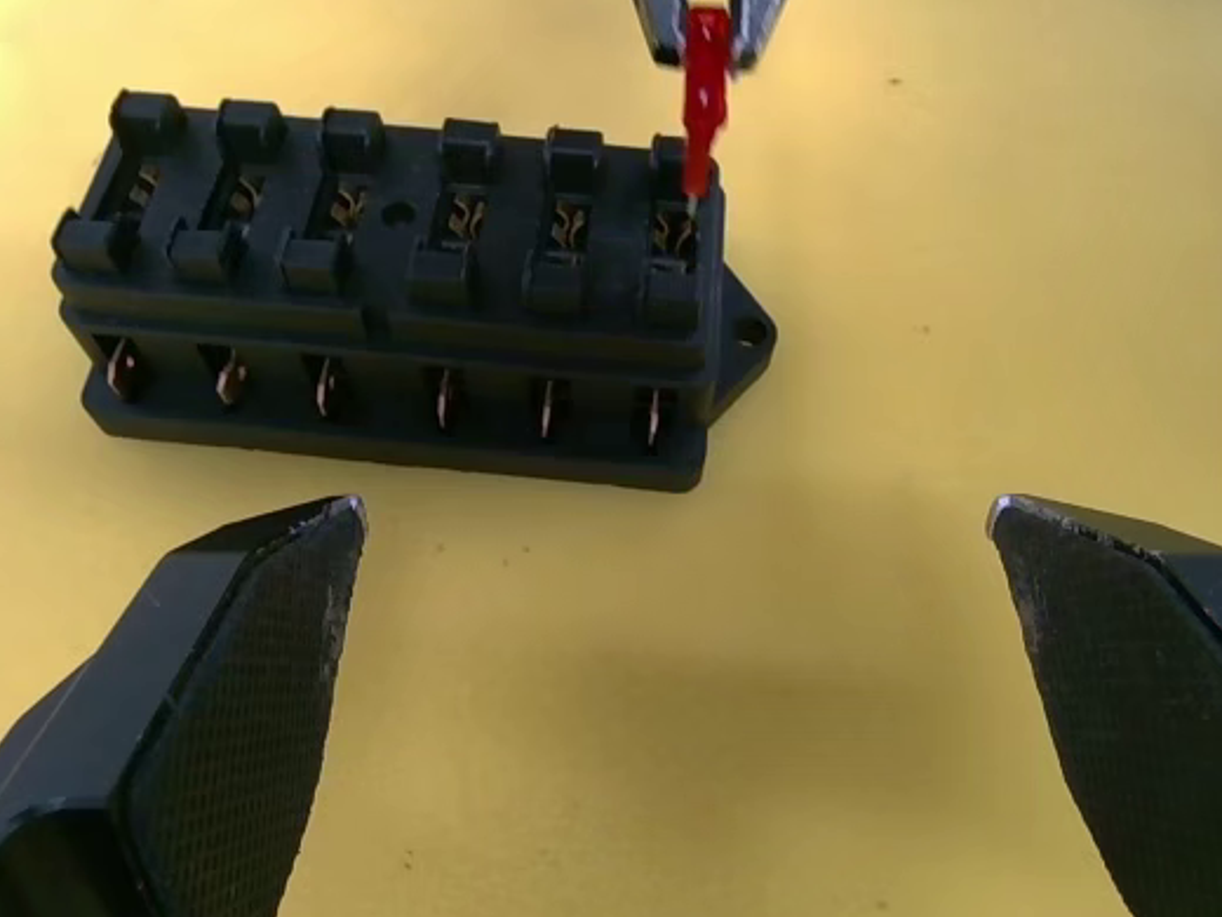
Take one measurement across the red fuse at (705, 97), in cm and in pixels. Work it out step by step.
Real span ~ 2.4 cm
Opposite edges: (701, 196), (709, 6)
Span in the image = sqrt((709 - 701)**2 + (196 - 6)**2) = 190 px
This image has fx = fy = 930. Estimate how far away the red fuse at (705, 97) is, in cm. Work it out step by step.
Distance from the camera = focal length * real span / span in the image = 930 * 2.4 / 190 = 11.7 cm
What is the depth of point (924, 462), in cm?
15.0
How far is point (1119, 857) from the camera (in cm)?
7.9
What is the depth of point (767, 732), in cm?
13.0
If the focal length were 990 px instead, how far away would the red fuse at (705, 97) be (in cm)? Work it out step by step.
Distance from the camera = focal length * real span / span in the image = 990 * 2.4 / 190 = 12.5 cm
